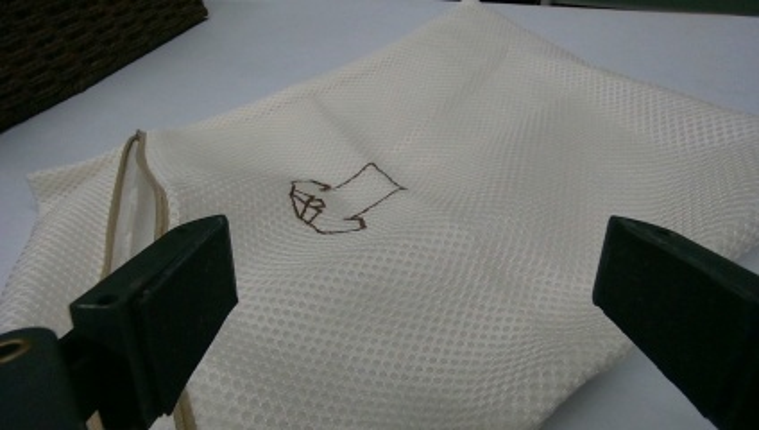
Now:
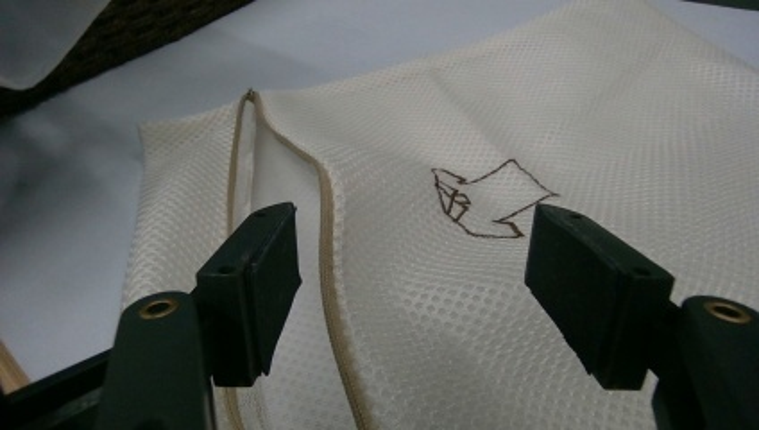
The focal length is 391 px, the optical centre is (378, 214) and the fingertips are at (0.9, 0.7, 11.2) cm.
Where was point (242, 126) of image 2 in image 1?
[127, 165]
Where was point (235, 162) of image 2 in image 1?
[118, 198]
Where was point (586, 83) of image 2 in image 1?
[442, 88]
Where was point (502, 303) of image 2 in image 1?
[332, 288]
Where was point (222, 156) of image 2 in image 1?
[106, 195]
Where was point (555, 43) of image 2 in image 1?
[419, 56]
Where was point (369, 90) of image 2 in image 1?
[252, 117]
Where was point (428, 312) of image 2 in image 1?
[265, 303]
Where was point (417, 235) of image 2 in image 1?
[266, 239]
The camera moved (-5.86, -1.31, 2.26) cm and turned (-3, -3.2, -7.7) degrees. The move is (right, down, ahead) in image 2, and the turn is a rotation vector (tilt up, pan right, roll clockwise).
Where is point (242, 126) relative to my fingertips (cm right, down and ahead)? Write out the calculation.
In image 1: (127, 165)
Lens distortion: small
Corrected for the turn = (127, 165) rotated by (3, 3.2, 7.7) degrees = (164, 115)
Disparity in x = 164 - 242 = -78 px
Pixels from centre = 164 - 378 = -214 px
Depth = (focal length * move right - pixels from centre * move ahead) / disparity = (391 * (-5.86) - (-214) * 2.26) / (-78) = (-2291.26 - (-483.64)) / (-78) = -1807.62 / (-78) = 23.2 cm
Right of the camera = (x - centre x) * depth / focal length = (242 - 378) * 23.2 / 391 = -8.1 cm
Down from the camera = (y - centre y) * depth / focal length = (126 - 214) * 23.2 / 391 = -5.2 cm
Offset = (right, down, depth) - fingertips = (-8.1, -5.2, 23.2) - (0.9, 0.7, 11.2) = (-9.0, -5.9, 12.0) cm
Between the fingers? no
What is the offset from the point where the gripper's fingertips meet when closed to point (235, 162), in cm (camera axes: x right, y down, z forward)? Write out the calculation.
In image 1: (118, 198)
Lens distortion: small
Corrected for the turn = (118, 198) rotated by (3, 3.2, 7.7) degrees = (153, 146)
Disparity in x = 153 - 235 = -82 px
Pixels from centre = 153 - 378 = -225 px
Depth = (focal length * move right - pixels from centre * move ahead) / disparity = (391 * (-5.86) - (-225) * 2.26) / (-82) = (-2291.26 - (-508.5)) / (-82) = -1782.76 / (-82) = 21.7 cm
Right of the camera = (x - centre x) * depth / focal length = (235 - 378) * 21.7 / 391 = -7.9 cm
Down from the camera = (y - centre y) * depth / focal length = (162 - 214) * 21.7 / 391 = -2.9 cm
Offset = (right, down, depth) - fingertips = (-7.9, -2.9, 21.7) - (0.9, 0.7, 11.2) = (-8.8, -3.6, 10.5) cm
Between the fingers? no
